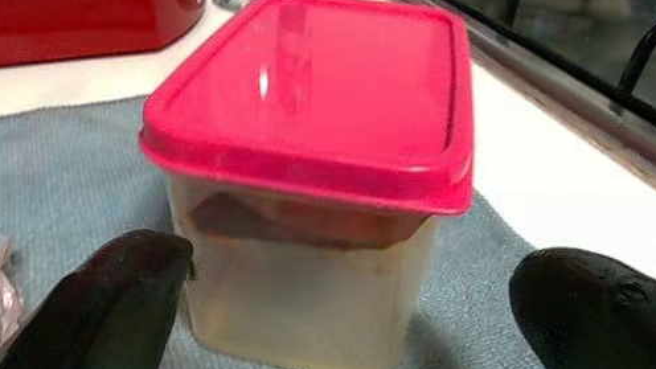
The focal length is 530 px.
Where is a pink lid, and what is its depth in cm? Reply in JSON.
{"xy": [356, 70], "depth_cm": 12.6}
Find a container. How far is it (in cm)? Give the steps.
Location: (311, 151)
Edges: (166, 170), (470, 202)
Apparent size = sqrt((470 - 166)^2 + (202 - 170)^2) = 306 px
True size ≈ 5.6 cm
Distance = focal length * true size / apparent size = 530 * 5.6 / 306 = 9.7 cm
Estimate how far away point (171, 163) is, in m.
0.10
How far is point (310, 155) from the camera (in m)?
0.09
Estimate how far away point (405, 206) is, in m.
0.09
